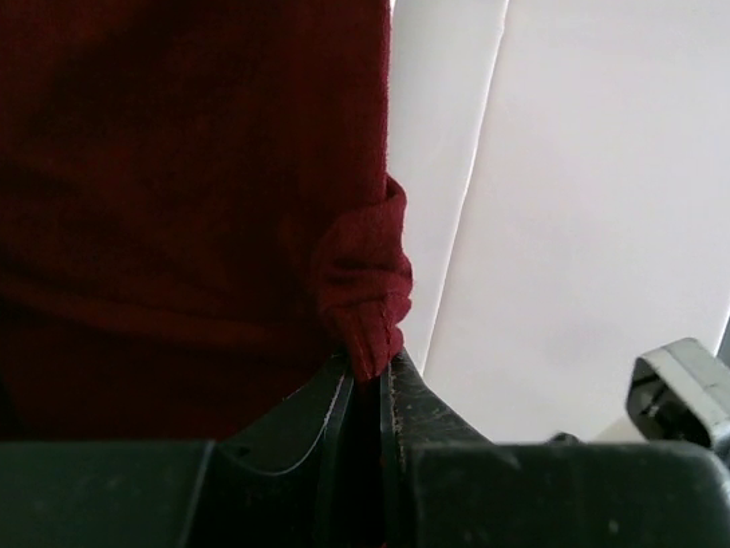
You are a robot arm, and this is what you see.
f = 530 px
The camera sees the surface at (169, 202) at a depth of 18.1 cm.
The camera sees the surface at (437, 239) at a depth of 77.5 cm.
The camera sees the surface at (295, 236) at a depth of 16.3 cm.
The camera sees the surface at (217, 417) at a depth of 17.8 cm.
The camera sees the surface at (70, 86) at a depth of 18.1 cm.
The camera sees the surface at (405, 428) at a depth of 8.3 cm.
